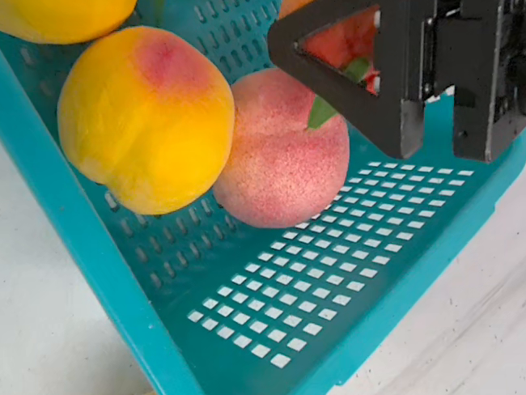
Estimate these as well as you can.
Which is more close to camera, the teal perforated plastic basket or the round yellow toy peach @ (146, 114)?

round yellow toy peach

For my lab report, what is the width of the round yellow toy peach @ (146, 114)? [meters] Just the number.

0.074

